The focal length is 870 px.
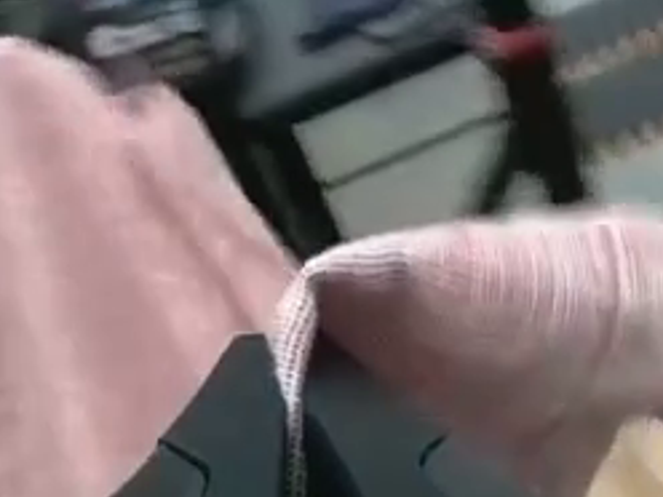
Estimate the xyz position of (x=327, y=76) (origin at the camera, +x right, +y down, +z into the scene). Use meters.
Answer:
(-0.008, -0.212, 1.068)

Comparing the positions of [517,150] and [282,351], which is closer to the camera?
[282,351]

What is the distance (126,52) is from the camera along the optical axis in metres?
0.385

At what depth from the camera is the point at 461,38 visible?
1.062 meters

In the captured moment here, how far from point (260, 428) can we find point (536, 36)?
1.980 feet

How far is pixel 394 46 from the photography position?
106.6cm

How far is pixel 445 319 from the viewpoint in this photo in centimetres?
10.9

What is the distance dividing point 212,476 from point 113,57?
1.118ft

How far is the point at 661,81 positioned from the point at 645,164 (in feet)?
1.445

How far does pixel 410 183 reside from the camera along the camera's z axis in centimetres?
282.3

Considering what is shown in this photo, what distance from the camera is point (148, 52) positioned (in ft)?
1.304

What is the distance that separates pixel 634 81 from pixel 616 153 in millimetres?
385

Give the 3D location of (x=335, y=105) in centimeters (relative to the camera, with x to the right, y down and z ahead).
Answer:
(0.1, -17.6, 107.4)

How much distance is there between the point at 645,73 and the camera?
2.751 meters

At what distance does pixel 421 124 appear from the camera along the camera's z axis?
3133mm

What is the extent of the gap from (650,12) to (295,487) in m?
3.285

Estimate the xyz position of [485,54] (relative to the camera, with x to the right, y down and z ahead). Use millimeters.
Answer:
(112, -145, 666)

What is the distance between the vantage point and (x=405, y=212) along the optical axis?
269.7cm

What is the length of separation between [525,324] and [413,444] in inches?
1.73
